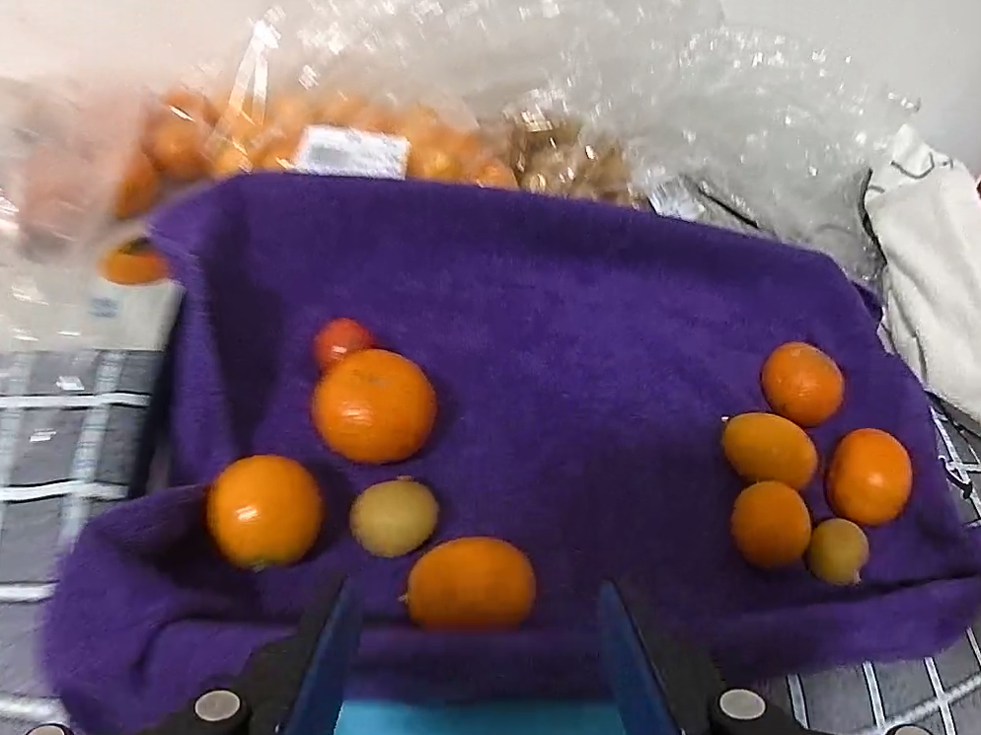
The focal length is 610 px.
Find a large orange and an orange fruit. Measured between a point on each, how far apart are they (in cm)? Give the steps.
Large orange: pixel (869, 468), depth ≈ 21.3 cm
Orange fruit: pixel (376, 405), depth ≈ 19.3 cm
Gap across the image ≈ 19.5 cm
Depth gap = 21.3 - 19.3 = 2.0 cm
Distance = √(gap across the image² + depth gap²) = √(19.5² + 2.0²) = 19.6 cm
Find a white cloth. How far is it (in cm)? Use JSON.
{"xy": [957, 276], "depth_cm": 28.2}
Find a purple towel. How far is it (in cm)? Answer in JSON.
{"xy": [584, 343], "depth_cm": 26.4}
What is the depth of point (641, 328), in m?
0.277
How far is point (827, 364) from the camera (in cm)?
24.8
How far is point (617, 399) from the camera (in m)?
0.249
